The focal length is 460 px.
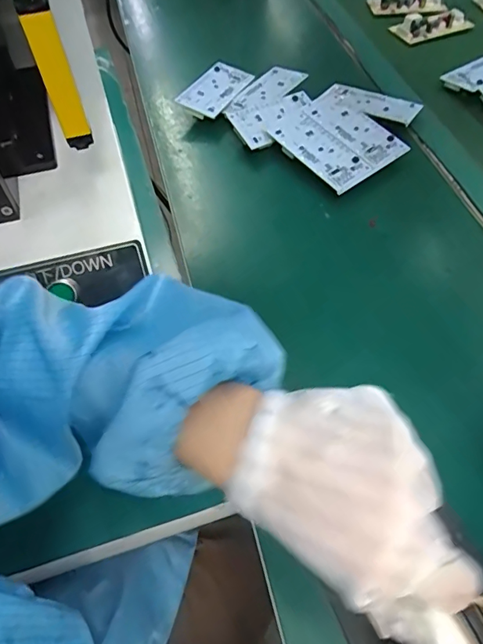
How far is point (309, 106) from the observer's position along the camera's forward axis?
546mm

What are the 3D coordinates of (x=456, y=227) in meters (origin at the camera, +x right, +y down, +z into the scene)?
(0.212, -0.094, 0.453)

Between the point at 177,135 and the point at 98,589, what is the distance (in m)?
0.511

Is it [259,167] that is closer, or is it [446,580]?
[446,580]

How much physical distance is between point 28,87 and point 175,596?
0.600m

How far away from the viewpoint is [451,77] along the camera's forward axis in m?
0.591

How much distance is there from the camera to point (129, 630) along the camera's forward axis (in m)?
0.391

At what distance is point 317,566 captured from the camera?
184 mm

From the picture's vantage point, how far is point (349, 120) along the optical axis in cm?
53.2

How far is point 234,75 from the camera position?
23.91 inches

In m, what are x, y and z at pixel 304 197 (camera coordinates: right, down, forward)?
(0.067, -0.133, 0.489)

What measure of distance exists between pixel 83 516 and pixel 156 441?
21.1 cm

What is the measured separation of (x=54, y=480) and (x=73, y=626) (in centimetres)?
8.7

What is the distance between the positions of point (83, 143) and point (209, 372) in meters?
0.296

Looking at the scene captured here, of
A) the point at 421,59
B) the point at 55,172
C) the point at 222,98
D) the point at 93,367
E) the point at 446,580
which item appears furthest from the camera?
the point at 421,59

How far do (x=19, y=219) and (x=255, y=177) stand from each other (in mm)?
254

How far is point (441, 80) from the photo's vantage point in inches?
23.51

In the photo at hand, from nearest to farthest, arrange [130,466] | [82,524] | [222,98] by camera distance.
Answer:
[130,466], [82,524], [222,98]

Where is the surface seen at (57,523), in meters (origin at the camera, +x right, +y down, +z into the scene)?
(-0.145, 0.160, 0.362)

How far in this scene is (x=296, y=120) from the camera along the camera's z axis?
529 millimetres

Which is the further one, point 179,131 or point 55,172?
point 179,131

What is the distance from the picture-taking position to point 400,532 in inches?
6.99

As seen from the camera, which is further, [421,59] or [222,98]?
[421,59]
